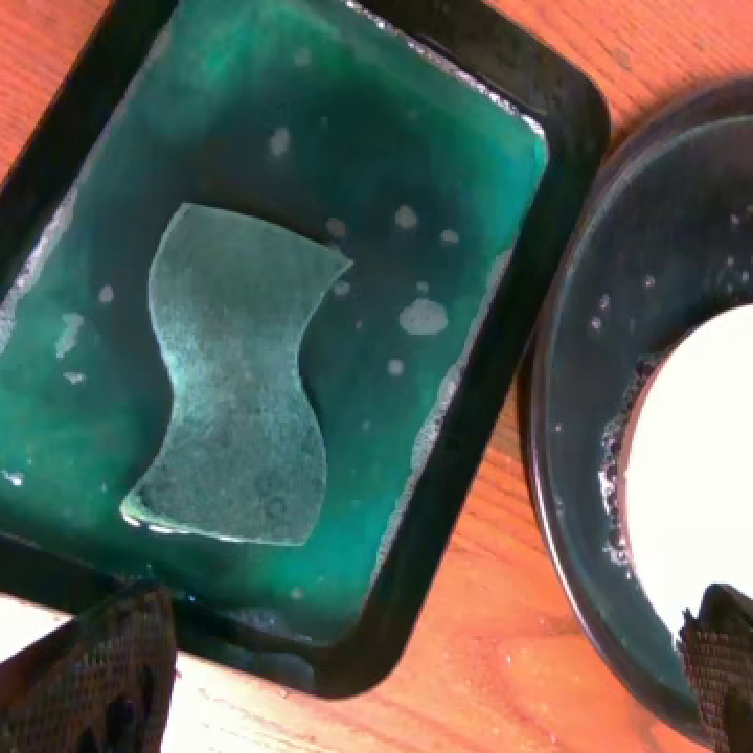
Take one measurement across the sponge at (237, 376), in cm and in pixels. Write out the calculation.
Physical span ~ 12.5 cm
Edges: (219, 536), (256, 220)
Span in the image = sqrt((256 - 219)**2 + (536 - 220)**2) = 318 px
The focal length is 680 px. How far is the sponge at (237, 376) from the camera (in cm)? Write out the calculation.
Depth = focal length * physical span / span in the image = 680 * 12.5 / 318 = 26.7 cm
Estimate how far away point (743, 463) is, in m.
0.350
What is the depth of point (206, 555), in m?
0.259
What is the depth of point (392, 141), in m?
0.293
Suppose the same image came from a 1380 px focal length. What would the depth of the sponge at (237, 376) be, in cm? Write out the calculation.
Depth = focal length * physical span / span in the image = 1380 * 12.5 / 318 = 54.2 cm
